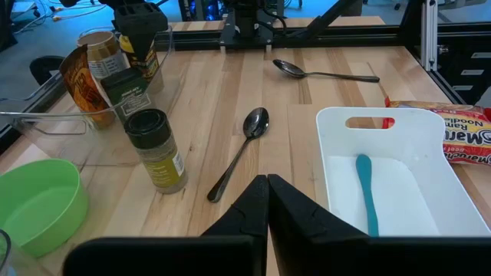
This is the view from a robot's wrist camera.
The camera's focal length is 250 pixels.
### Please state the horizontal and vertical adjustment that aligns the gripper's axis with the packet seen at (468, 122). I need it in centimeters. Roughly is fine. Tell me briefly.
The gripper should go 27 cm right and 3 cm down.

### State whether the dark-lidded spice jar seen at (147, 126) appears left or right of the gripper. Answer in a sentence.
Relative to my fingers, the dark-lidded spice jar seen at (147, 126) is on my left.

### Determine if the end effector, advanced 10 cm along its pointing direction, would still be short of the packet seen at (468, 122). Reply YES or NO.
YES

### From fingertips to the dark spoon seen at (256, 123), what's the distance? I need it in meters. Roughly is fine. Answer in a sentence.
Right now, the dark spoon seen at (256, 123) is 0.27 m from the gripper tips.

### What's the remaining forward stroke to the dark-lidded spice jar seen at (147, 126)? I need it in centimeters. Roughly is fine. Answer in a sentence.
Looking down the gripper's axis, the fingertips are behind the dark-lidded spice jar seen at (147, 126) by 15 cm.

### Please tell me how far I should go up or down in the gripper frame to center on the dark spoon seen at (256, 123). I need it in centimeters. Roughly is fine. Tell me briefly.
It's 5 cm down in the gripper's frame.

